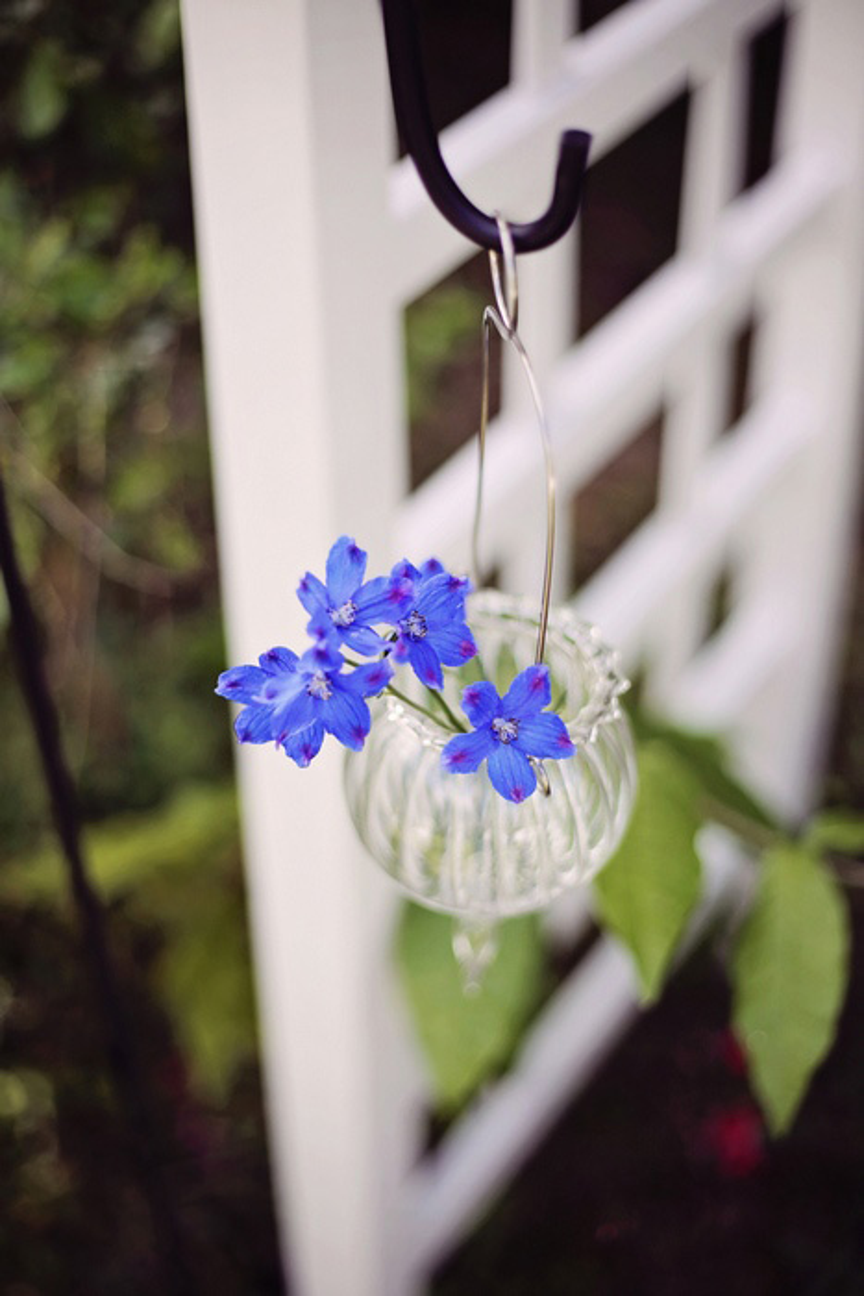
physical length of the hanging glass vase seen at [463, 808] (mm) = 221
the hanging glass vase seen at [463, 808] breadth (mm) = 75
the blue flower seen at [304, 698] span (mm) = 40
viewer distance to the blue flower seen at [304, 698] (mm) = 509
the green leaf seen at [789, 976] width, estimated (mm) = 43
